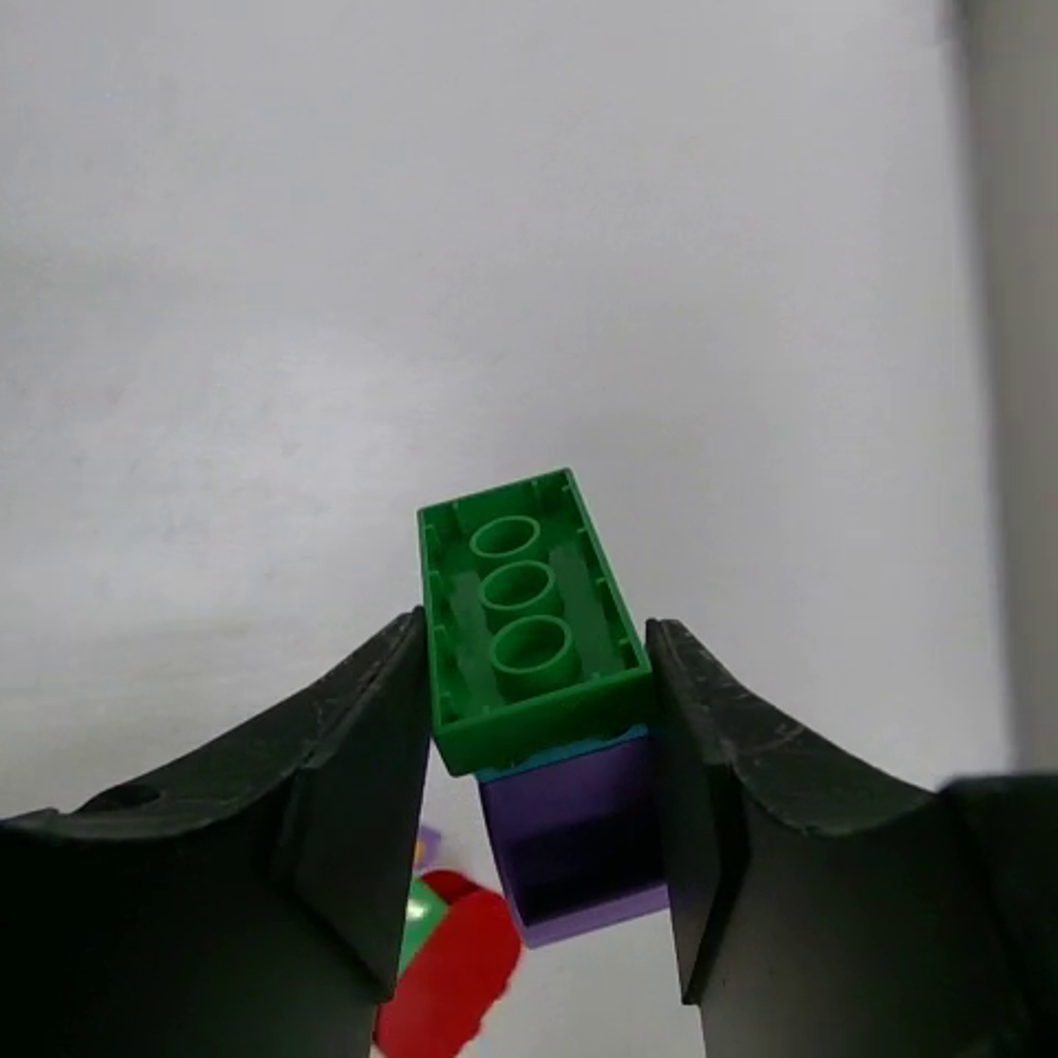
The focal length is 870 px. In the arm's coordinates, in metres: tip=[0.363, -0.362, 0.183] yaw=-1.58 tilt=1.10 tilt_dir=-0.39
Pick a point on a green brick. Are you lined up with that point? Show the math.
Green brick: pixel (527, 627)
Going straight down, the gripper lands at: (536, 635)
Error right in the picture ~ -0.012 m
Error up in the picture ~ 0.002 m
Picture right, in the arm's axes = (cos(yaw), sin(yaw)) = (cos(-1.58), sin(-1.58)) = (-0.009, -1.000)
Picture up, in the arm's axes = (-sin(yaw), cos(yaw)) = (1.000, -0.009)
Move = error right * picture right + error up * picture up = -0.012 * (-0.009, -1.000) + 0.002 * (1.000, -0.009) = (0.002, 0.012) m
Goal = tip + move = (0.363, -0.362) + (0.002, 0.012) = (0.365, -0.350) m
Length of the move = sqrt(0.002**2 + 0.012**2) = 0.012 m
Lined up (within 0.02 m)? 0.012 < 0.02, so yes
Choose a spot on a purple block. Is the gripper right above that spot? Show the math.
Purple block: pixel (576, 849)
Going straight down, the gripper lands at: (536, 635)
Error right in the picture ~ -0.005 m (measured parallel to the ground, though from here the point appears right of the landing spot)
Error up in the picture ~ -0.032 m
Picture right, in the arm's axes = (cos(yaw), sin(yaw)) = (cos(-1.58), sin(-1.58)) = (-0.009, -1.000)
Picture up, in the arm's axes = (-sin(yaw), cos(yaw)) = (1.000, -0.009)
Move = error right * picture right + error up * picture up = -0.005 * (-0.009, -1.000) + (-0.032) * (1.000, -0.009) = (-0.032, 0.005) m
Goal = tip + move = (0.363, -0.362) + (-0.032, 0.005) = (0.331, -0.357) m
Length of the move = sqrt((-0.032)**2 + 0.005**2) = 0.032 m
Lined up (within 0.02 m)? 0.032 >= 0.02, so no
